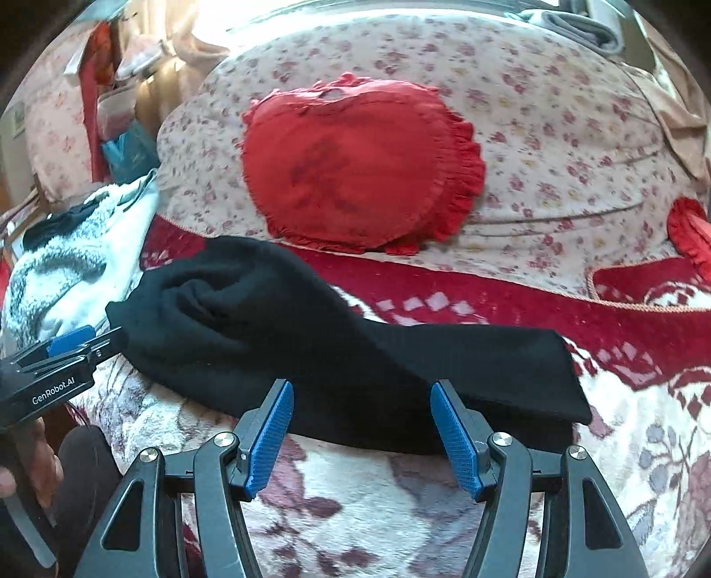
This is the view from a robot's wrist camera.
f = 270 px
Q1. Is it the case that the spot at pixel (304, 503) is closer to the camera than the spot at pixel (477, 513)?
A1. no

Q2. Kindly provide the distance between the spot at pixel (490, 450) and the pants at (337, 355). [centimetres] Answer in a sentence.
A2. Measured in 3D, the distance from the spot at pixel (490, 450) to the pants at (337, 355) is 12.8 cm.

Q3. Which is closest to the camera between the spot at pixel (442, 306) and the pants at (337, 355)? Answer in a sentence.
A3. Between the pants at (337, 355) and the spot at pixel (442, 306), the nearer to the camera turns out to be the pants at (337, 355).

Q4. Give me the depth of the spot at pixel (464, 525). [centimetres] Answer in a sentence.
A4. The z-distance from the camera to the spot at pixel (464, 525) is 13.8 cm.

Q5. I want to know how far the spot at pixel (464, 525) is from the spot at pixel (361, 142). [centimetres] Answer in a sentence.
A5. The real-world distance between the spot at pixel (464, 525) and the spot at pixel (361, 142) is approximately 44.8 cm.

